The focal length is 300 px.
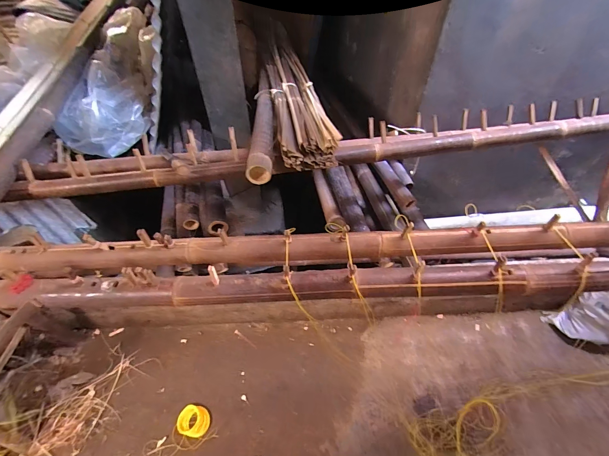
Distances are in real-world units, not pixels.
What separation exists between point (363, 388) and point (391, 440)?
0.708 feet

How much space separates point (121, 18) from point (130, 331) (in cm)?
158.8

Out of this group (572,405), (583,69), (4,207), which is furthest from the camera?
(4,207)

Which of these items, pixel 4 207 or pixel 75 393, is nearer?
pixel 75 393

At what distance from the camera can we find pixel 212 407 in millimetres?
1335

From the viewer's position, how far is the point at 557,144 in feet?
4.648

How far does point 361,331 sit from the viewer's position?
158.5cm

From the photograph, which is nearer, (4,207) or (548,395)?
(548,395)

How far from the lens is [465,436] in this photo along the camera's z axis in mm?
1202

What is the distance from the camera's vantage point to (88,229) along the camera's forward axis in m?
1.660

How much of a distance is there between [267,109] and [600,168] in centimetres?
159.7

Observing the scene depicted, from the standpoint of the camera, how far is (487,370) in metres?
1.451

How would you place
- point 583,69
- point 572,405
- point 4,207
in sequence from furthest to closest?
point 4,207
point 572,405
point 583,69

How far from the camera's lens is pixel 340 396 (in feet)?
4.518

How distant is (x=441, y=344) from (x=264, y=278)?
1.187 metres

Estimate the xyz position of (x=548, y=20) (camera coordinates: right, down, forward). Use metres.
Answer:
(0.855, -0.726, 1.063)

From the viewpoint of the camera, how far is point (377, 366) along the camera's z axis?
1431 mm

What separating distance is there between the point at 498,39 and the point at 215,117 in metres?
1.233

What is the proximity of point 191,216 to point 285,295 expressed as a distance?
645 mm

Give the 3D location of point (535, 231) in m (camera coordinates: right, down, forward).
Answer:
(0.581, 0.010, 0.762)

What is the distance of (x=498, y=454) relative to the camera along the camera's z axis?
1.180 metres

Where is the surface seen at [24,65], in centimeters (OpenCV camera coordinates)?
(-127.5, -74.3, 138.2)
